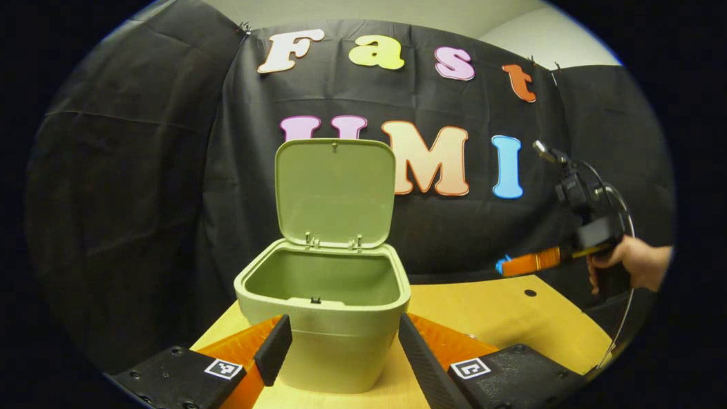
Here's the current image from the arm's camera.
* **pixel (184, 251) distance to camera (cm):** 59.5
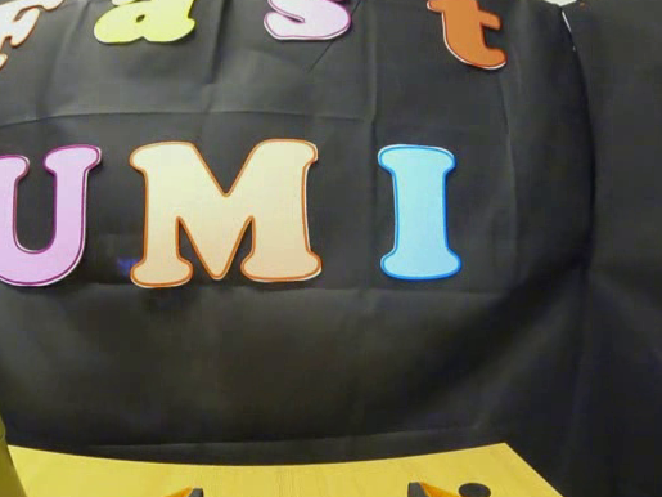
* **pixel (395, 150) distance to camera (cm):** 86.5
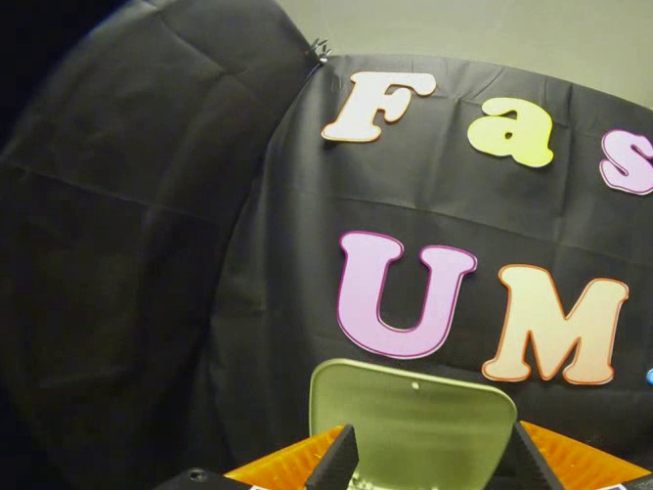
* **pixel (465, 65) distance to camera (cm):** 75.8
